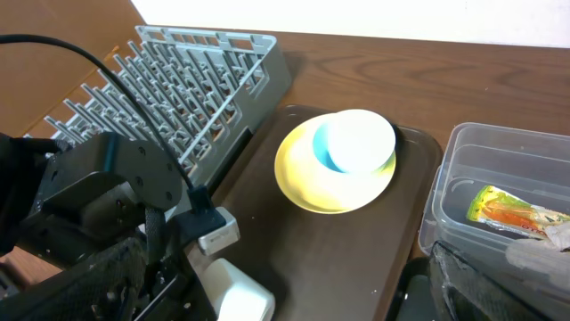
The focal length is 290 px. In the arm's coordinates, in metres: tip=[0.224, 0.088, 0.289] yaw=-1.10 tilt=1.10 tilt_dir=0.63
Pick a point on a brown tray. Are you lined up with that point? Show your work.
Brown tray: pixel (323, 259)
Where the gripper would land if it went straight down: below the image
Gap right in the image ≈ -0.032 m
Gap up in the image ≈ 0.095 m
Image right, in the arm's axes = (cos(yaw), sin(yaw)) = (cos(-1.10), sin(-1.10)) = (0.454, -0.891)
Image up, in the arm's axes = (-sin(yaw), cos(yaw)) = (0.891, 0.454)
Move = gap right × image right + gap up × image up = -0.032 × (0.454, -0.891) + 0.095 × (0.891, 0.454) = (0.070, 0.072) m
Target = tip + move = (0.224, 0.088) + (0.070, 0.072) = (0.294, 0.160) m
Length of the move = √(0.070² + 0.072²) = 0.100 m
Lined up (within 0.02 m)? 0.100 ≥ 0.02, so no
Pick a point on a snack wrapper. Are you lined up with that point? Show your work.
Snack wrapper: pixel (500, 209)
Where the gripper would land if it went straight down: below the image
Gap right in the image ≈ 0.182 m
Gap up in the image ≈ 0.127 m
Image right, in the arm's axes = (cos(yaw), sin(yaw)) = (cos(-1.10), sin(-1.10)) = (0.454, -0.891)
Image up, in the arm's axes = (-sin(yaw), cos(yaw)) = (0.891, 0.454)
Move = gap right × image right + gap up × image up = 0.182 × (0.454, -0.891) + 0.127 × (0.891, 0.454) = (0.196, -0.105) m
Target = tip + move = (0.224, 0.088) + (0.196, -0.105) = (0.420, -0.017) m
Length of the move = √(0.196² + (-0.105)²) = 0.222 m
Lined up (within 0.02 m)? 0.222 ≥ 0.02, so no
